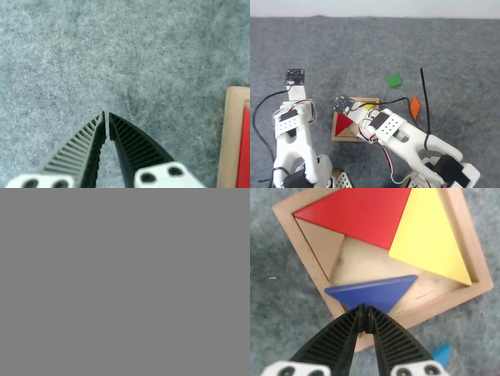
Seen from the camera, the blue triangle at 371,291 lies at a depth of 13 centimetres.
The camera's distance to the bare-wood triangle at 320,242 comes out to 12 centimetres.
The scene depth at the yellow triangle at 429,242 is 13 centimetres.
